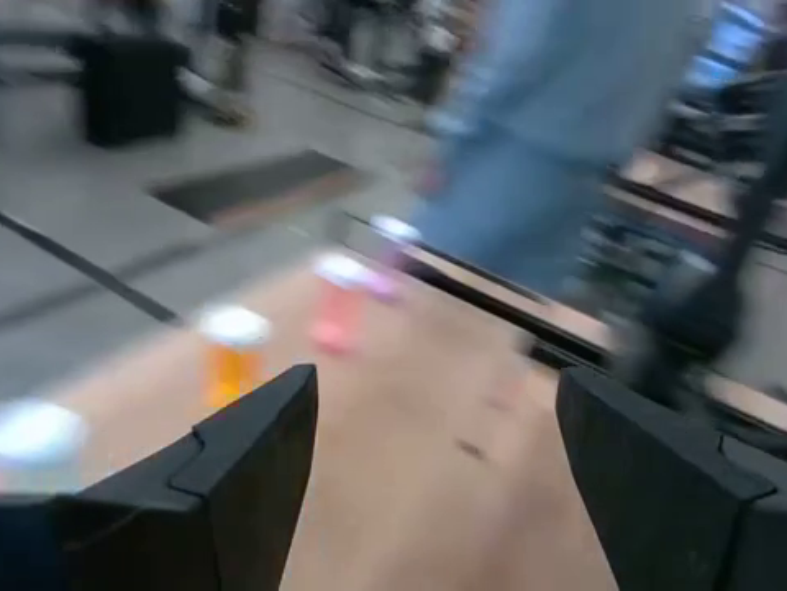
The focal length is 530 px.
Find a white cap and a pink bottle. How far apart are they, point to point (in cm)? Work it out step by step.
White cap: pixel (235, 327), depth ~ 27.0 cm
Pink bottle: pixel (340, 271), depth ~ 34.7 cm
Offset across the image ~ 5.5 cm
Depth offset = 34.7 - 27.0 = 7.7 cm
Straight-line distance = sqrt(offset across the image**2 + depth offset**2) = sqrt(5.5**2 + 7.7**2) = 9.5 cm
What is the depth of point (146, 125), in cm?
315.6
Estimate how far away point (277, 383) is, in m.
0.09
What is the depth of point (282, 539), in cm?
8.3
